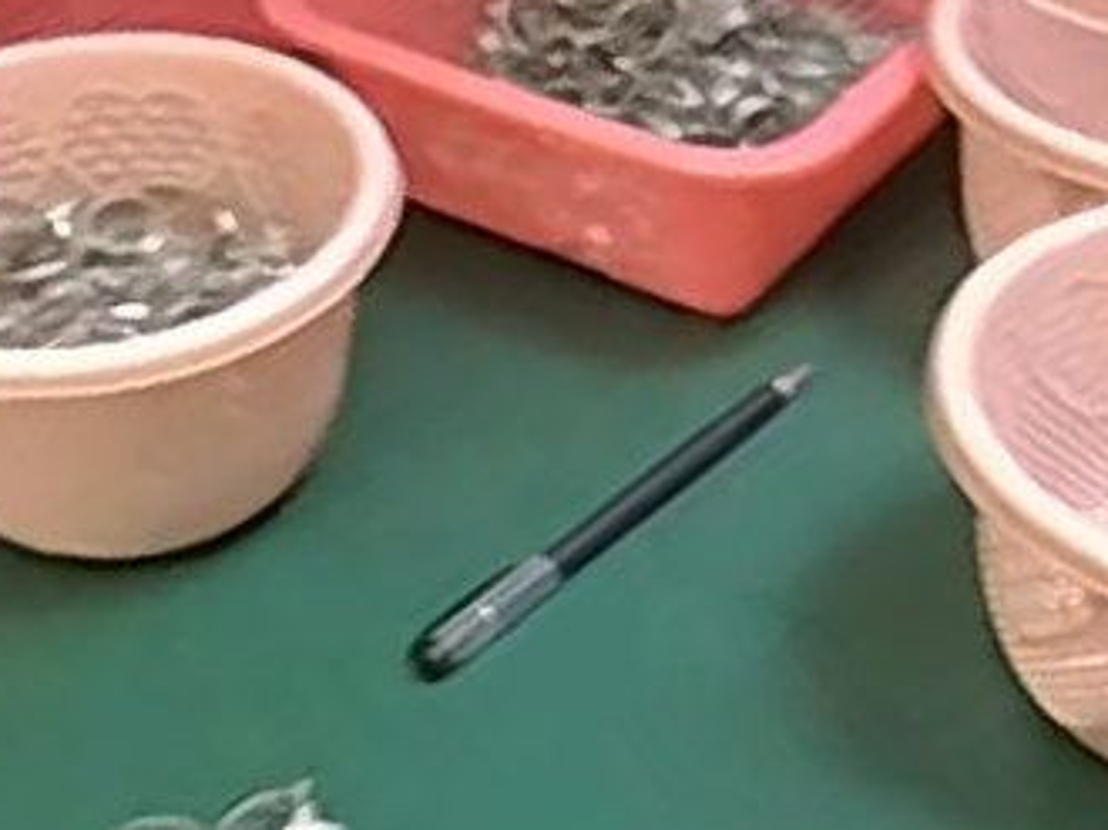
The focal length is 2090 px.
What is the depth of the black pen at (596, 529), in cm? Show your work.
Edge pixels: (414, 672), (806, 364)
Real size parallel to the image plane ≈ 13.1 cm
Size in pixels = √((806 - 414)² + (672 - 364)²) = 499 px
Depth = focal length · real size / size in pixels = 2090 · 13.1 / 499 = 54.9 cm
